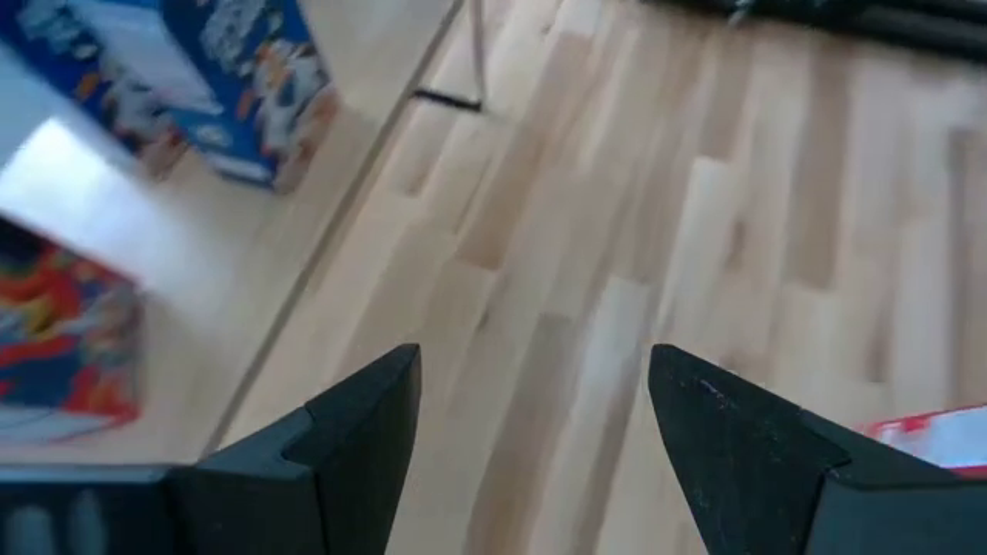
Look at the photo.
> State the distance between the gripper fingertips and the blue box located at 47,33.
The straight-line distance between the gripper tips and the blue box located at 47,33 is 0.245 meters.
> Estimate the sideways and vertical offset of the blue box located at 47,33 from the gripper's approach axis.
In the gripper frame, pointing the fingers straight at the blue box located at 47,33 calls for a shift of 0.193 meters to the left and 0.082 meters up.
